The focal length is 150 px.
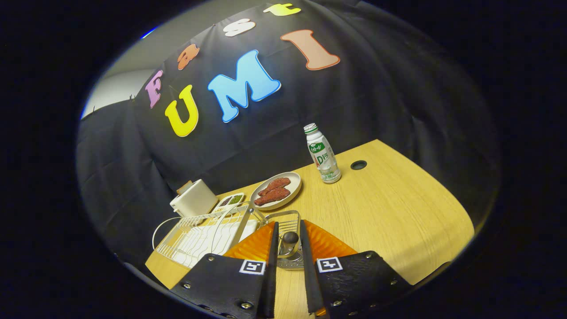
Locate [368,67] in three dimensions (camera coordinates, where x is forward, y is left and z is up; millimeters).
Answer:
(406, -348, 483)

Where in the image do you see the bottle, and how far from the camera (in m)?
(323, 154), 0.364 m

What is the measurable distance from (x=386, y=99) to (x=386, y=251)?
0.639 meters

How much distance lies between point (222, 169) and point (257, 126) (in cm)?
34.0

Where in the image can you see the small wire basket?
(283, 219)

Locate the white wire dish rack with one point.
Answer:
[199,235]

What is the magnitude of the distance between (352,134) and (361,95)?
0.646ft

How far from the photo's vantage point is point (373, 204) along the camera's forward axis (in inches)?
9.82

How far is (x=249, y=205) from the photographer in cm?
33.1

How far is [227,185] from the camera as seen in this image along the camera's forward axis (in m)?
0.765

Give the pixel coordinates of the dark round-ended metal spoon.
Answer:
[290,238]

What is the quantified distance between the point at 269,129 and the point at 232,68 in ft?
1.330

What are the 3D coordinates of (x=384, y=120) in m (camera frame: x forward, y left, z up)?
(0.499, -0.415, 0.220)

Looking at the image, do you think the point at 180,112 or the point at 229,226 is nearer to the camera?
the point at 229,226

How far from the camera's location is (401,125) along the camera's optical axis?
0.490 metres

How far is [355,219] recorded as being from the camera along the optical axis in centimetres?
23.9

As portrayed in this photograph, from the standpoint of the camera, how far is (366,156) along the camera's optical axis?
44.8 cm

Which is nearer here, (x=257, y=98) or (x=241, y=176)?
(x=257, y=98)

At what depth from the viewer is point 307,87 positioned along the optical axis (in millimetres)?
487

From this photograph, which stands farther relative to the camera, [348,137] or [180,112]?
[180,112]

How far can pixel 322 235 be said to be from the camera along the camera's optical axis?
10.6 centimetres
